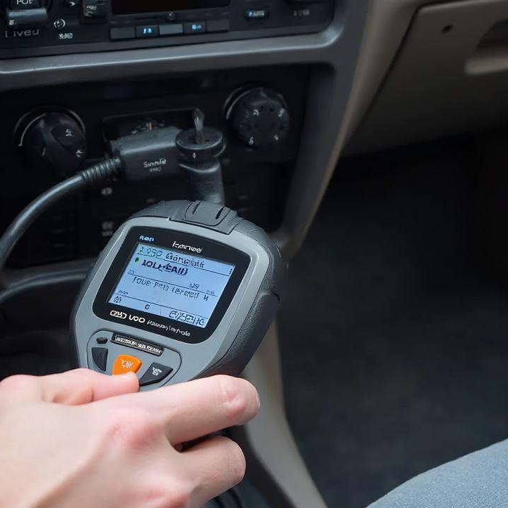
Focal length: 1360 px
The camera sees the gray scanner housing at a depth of 61.5 cm.
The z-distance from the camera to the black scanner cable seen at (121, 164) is 71.4 cm.
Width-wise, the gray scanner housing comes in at 8.4 cm.
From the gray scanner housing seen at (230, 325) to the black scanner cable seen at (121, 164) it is 13.6 cm.
